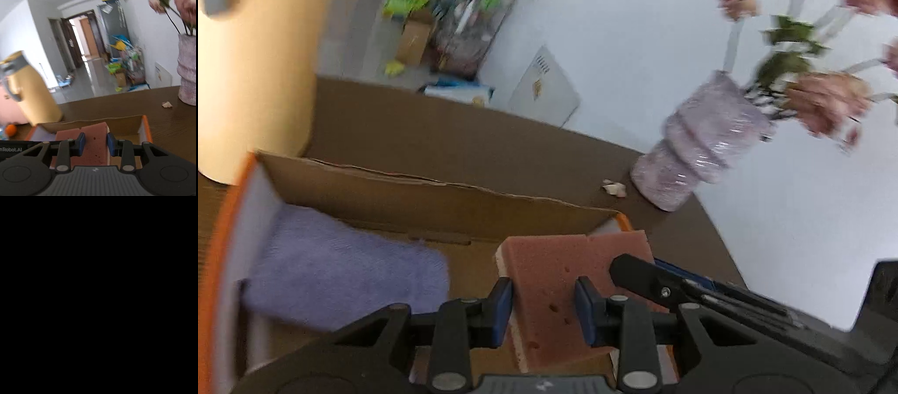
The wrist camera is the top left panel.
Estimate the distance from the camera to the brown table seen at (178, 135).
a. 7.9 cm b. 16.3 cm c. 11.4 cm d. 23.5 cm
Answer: d. 23.5 cm
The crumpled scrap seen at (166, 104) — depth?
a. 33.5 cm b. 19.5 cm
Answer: a. 33.5 cm
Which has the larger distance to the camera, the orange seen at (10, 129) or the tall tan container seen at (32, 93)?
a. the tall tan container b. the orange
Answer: b. the orange
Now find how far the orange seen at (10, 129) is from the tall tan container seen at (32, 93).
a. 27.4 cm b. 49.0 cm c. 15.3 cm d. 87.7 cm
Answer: a. 27.4 cm
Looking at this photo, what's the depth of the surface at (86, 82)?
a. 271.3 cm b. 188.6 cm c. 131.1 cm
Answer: a. 271.3 cm
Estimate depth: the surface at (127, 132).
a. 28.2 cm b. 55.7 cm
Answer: a. 28.2 cm
